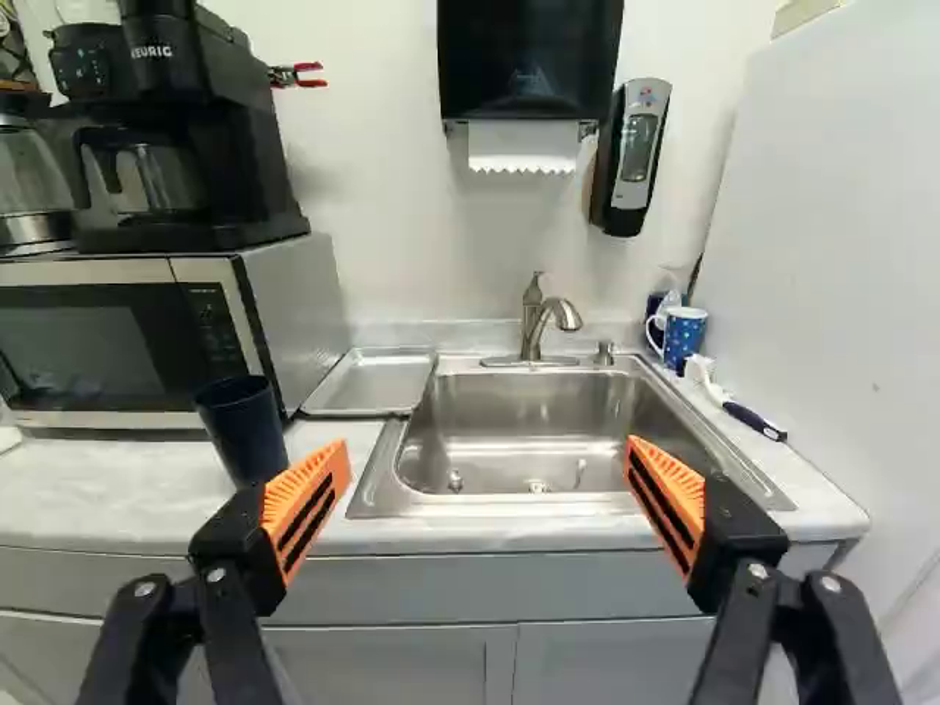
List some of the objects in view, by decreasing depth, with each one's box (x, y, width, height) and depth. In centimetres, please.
stainless steel sink: [347, 355, 446, 163]; 91.7 cm
soap dispenser: [520, 270, 23, 69]; 83.4 cm
metal tray: [301, 348, 137, 71]; 81.7 cm
blue mug: [645, 306, 63, 67]; 81.6 cm
metal faucet: [480, 272, 103, 95]; 81.5 cm
dish brush: [684, 354, 103, 88]; 80.5 cm
red handled tool: [269, 62, 59, 26]; 65.2 cm
black coffee maker: [50, 0, 260, 253]; 55.5 cm
black paper towel dispenser: [438, 0, 186, 122]; 55.2 cm
silver microwave: [0, 234, 350, 195]; 54.2 cm
dark blue cup: [195, 376, 94, 113]; 44.8 cm

